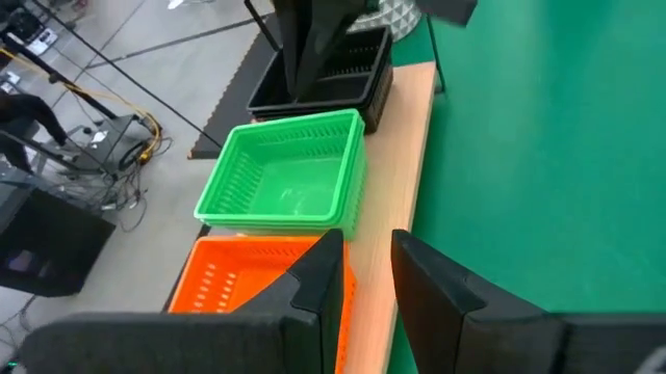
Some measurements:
Question: The gripper needs to line up with the green basket located at (285, 183); what side-to-side move does that take?
Answer: Left 0.068 m.

Question: The gripper needs to line up with the orange basket located at (234, 265); what side-to-side move does that take?
Answer: Left 0.111 m.

Question: Does the black basket located at (352, 84) lie closer than 0.73 m to the tips of the claw? Yes or no?
Answer: Yes.

